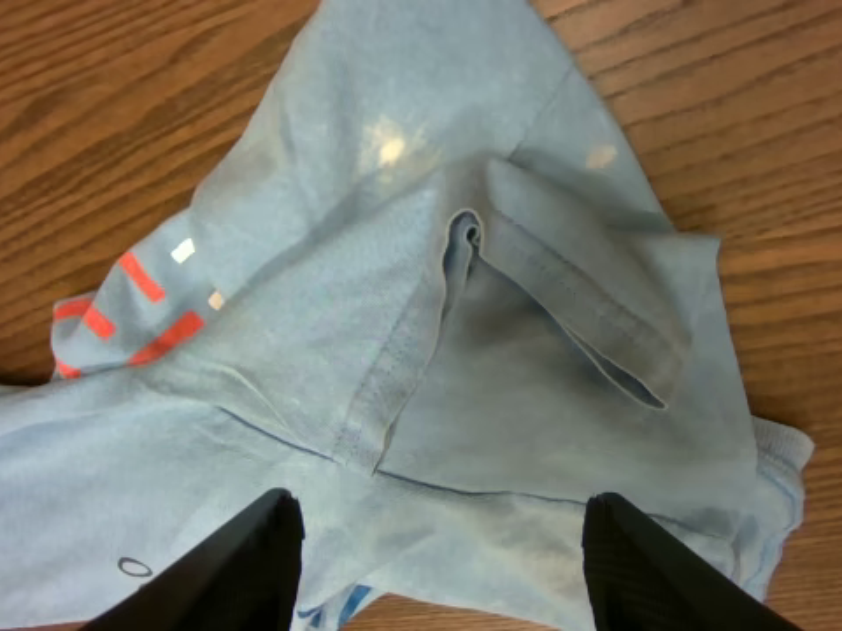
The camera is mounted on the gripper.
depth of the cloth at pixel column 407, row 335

Approximately 0.192 metres

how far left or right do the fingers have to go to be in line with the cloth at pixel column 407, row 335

Left: 0.012 metres

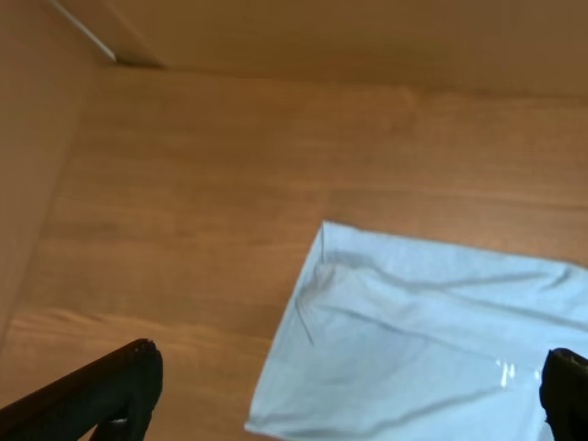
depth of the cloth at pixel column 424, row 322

Approximately 0.487 metres

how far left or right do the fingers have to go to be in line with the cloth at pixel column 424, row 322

Right: 0.086 metres

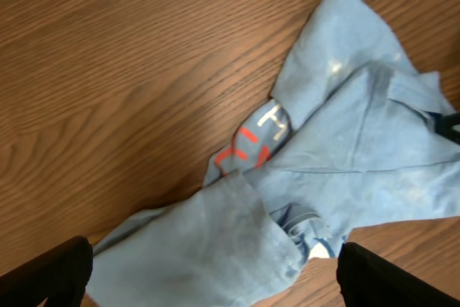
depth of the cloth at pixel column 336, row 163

Approximately 0.287 metres

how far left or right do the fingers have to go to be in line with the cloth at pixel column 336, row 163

Right: 0.125 metres

